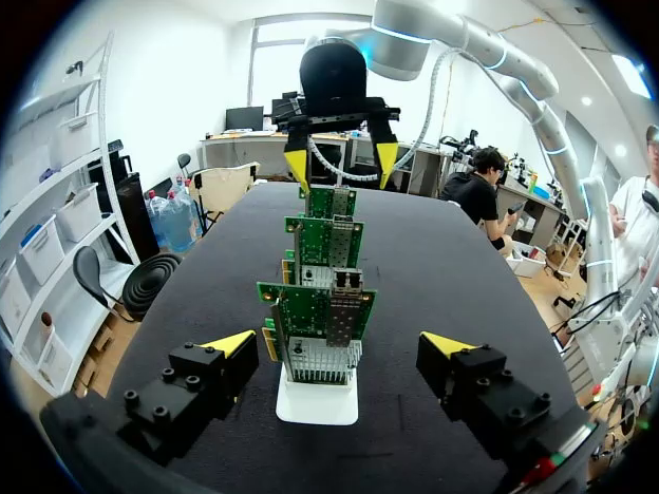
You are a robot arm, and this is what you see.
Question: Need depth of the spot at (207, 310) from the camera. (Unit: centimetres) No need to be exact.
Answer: approximately 26 cm

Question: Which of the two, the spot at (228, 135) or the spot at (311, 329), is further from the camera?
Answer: the spot at (228, 135)

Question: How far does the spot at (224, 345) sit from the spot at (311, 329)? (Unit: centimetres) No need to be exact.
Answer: approximately 6 cm

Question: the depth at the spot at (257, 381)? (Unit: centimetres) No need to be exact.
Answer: approximately 19 cm

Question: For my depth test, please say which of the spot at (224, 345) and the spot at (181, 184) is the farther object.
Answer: the spot at (181, 184)

